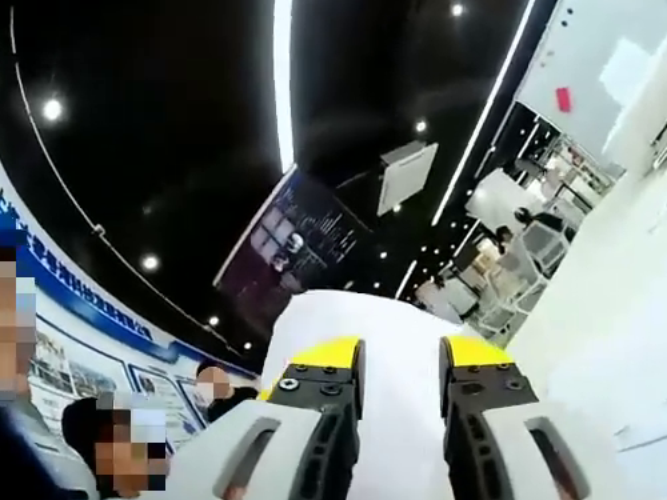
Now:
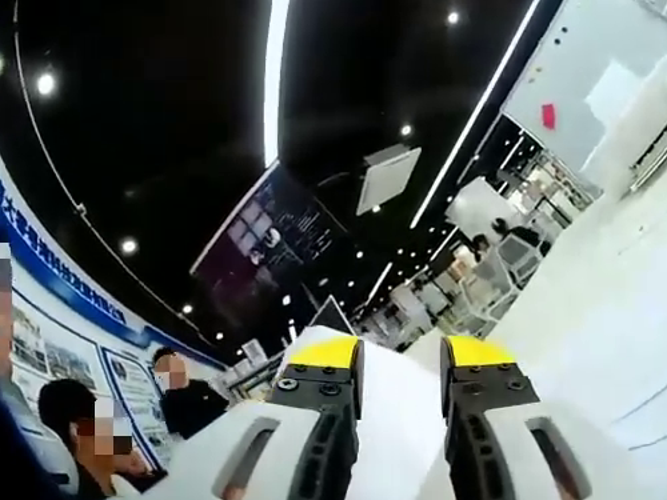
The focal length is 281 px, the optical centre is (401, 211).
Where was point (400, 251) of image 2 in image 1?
[424, 248]
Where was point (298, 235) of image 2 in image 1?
[320, 238]
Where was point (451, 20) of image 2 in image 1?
[455, 12]
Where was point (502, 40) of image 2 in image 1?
[508, 28]
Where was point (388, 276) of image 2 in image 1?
[414, 274]
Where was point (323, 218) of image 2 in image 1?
[346, 218]
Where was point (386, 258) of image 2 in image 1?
[410, 256]
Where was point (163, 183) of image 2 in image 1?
[181, 197]
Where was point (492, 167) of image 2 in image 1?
[510, 157]
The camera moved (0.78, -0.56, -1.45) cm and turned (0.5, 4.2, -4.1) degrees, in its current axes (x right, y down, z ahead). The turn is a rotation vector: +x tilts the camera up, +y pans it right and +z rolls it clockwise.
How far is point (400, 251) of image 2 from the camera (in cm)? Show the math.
Same point in image 1: (424, 248)
Lens distortion: small
Corrected for the turn = (424, 248) rotated by (-0.5, -4.2, 4.1) degrees = (401, 251)
Shift in x = 401 - 400 = 1 px, too small to triangulate
Depth ≈ 538.1 cm
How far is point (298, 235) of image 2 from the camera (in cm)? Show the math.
Same point in image 1: (320, 238)
Lens distortion: small
Corrected for the turn = (320, 238) rotated by (-0.5, -4.2, 4.1) degrees = (295, 234)
Shift in x = 295 - 298 = -3 px, too small to triangulate
Depth ≈ 84.7 cm
